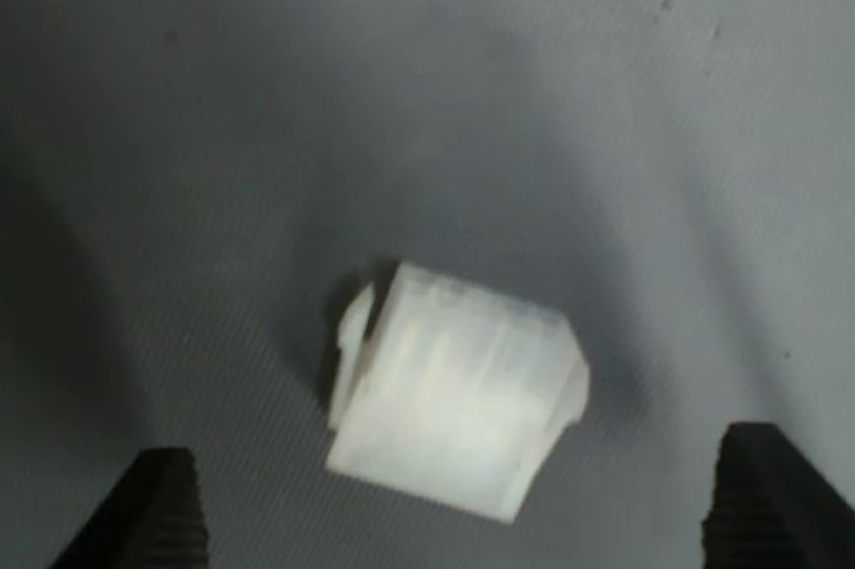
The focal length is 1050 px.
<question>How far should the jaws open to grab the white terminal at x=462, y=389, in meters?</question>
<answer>0.030 meters.</answer>
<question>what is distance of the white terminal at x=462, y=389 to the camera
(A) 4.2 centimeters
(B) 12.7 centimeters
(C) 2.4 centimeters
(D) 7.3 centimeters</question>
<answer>(B) 12.7 centimeters</answer>
